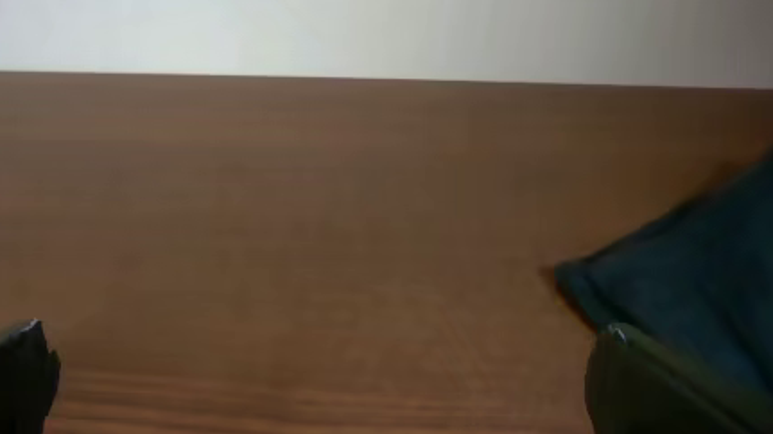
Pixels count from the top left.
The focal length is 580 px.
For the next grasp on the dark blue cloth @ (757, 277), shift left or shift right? Right, judging by the image.
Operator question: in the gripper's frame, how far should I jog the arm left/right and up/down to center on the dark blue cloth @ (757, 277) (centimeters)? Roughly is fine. The gripper should go 26 cm right and 15 cm down.
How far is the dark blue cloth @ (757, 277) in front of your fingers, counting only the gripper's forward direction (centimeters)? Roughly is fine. Still 21 cm.
